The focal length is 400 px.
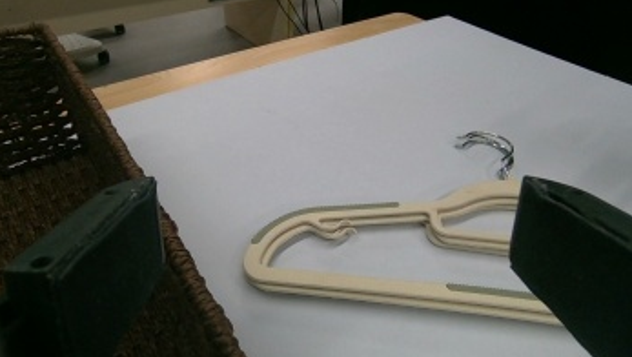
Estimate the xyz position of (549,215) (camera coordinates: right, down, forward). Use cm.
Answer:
(4.8, 0.8, 8.4)

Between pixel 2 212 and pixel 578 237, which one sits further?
pixel 2 212

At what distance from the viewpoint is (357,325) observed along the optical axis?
25.3 cm

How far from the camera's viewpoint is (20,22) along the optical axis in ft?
3.815

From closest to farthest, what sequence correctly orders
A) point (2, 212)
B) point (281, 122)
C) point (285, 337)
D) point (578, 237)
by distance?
point (578, 237)
point (285, 337)
point (2, 212)
point (281, 122)

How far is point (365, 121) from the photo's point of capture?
17.05 inches

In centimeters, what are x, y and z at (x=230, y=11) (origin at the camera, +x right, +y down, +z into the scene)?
(-46.1, -89.6, 208.3)

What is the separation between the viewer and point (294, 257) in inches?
11.37

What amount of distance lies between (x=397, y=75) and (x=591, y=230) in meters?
0.472

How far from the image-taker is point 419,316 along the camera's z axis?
0.262 metres

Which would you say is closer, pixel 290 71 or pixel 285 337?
pixel 285 337

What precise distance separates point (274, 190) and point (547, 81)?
416mm

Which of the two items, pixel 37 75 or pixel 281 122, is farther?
pixel 281 122

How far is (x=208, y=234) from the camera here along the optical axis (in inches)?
11.74

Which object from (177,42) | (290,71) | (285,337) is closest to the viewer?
(285,337)

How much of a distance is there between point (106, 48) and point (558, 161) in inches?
80.09

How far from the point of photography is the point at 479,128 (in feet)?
1.437

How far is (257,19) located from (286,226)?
1.816m

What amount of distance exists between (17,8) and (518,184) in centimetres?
143.6

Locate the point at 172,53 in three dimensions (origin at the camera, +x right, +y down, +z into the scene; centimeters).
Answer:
(-69.8, -60.5, 186.8)

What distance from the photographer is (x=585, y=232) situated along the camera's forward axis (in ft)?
0.247

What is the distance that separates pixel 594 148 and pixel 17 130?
546 millimetres

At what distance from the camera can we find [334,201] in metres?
0.336
